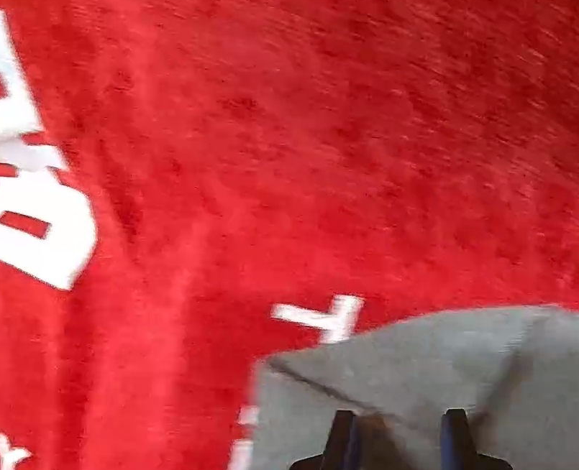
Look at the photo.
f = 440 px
which is deeper point 459,416 or point 235,160
=> Point 235,160
how far apart point 285,60 and the red blanket @ 395,70
=> Approximately 0.03 metres
Along the viewing direction, how far away is point 569,75?
=> Approximately 0.08 metres
How far from the camera would you say the red blanket @ 395,70 is?
=> Approximately 0.11 metres
